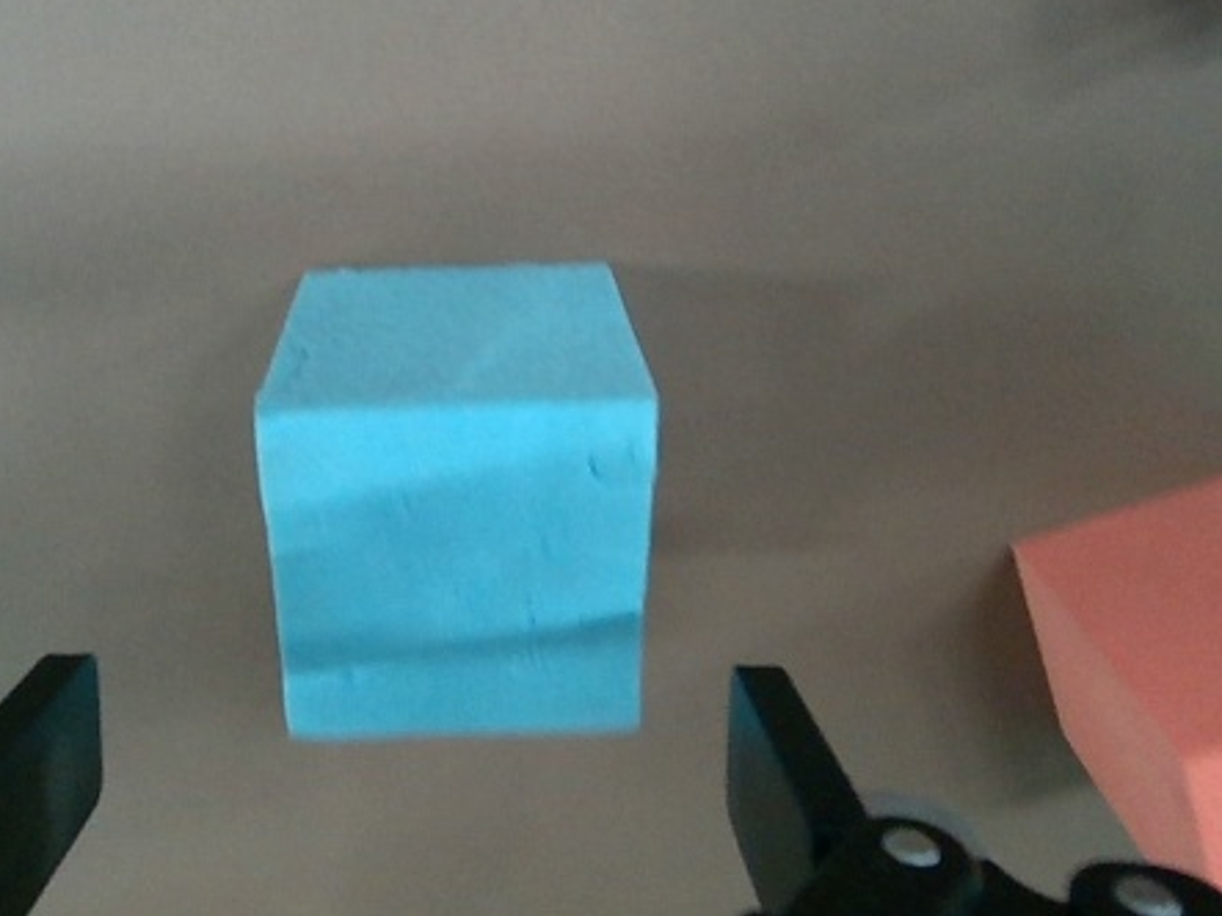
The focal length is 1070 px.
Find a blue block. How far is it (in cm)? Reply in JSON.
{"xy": [456, 500], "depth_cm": 15.2}
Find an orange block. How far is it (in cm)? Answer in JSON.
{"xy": [1220, 691], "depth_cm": 18.2}
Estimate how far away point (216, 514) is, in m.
0.228
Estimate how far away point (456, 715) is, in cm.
16.4
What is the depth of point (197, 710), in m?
0.248
